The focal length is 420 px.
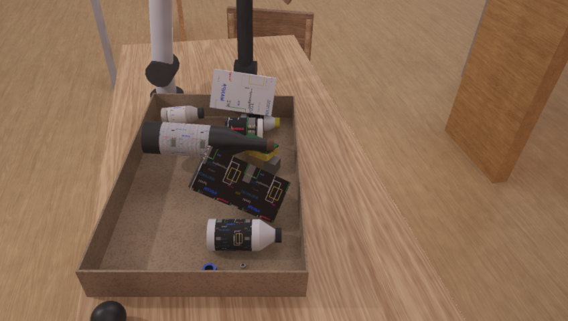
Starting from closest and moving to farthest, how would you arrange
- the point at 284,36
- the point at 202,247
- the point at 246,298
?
the point at 246,298
the point at 202,247
the point at 284,36

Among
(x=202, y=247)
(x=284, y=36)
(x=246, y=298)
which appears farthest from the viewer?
(x=284, y=36)

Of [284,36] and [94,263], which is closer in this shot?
[94,263]

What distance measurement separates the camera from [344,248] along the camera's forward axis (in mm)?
865

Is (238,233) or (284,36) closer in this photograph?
(238,233)

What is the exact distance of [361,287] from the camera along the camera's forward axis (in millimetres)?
794

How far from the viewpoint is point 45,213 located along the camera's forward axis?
2.072 meters

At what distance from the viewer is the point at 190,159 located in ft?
3.499

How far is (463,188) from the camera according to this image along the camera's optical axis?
231.8 cm

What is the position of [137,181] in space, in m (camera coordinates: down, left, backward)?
(0.050, 0.350, -0.996)

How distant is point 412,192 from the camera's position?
2279 millimetres

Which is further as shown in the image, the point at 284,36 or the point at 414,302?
the point at 284,36

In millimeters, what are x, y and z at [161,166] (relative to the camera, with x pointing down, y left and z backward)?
(14, 306, -1043)

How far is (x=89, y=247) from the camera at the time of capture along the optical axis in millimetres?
757

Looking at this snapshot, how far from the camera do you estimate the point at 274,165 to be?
1013 millimetres

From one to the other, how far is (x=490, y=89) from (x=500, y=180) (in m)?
0.514

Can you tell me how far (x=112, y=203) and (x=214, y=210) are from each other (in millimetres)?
213

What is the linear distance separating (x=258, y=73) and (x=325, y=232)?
736mm

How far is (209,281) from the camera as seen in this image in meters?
0.737

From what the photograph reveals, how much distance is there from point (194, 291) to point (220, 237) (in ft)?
0.358

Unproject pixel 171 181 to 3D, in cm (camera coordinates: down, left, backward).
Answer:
(5.1, 27.1, -100.0)

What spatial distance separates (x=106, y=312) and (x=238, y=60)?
0.776 meters

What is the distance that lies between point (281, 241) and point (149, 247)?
0.270 m
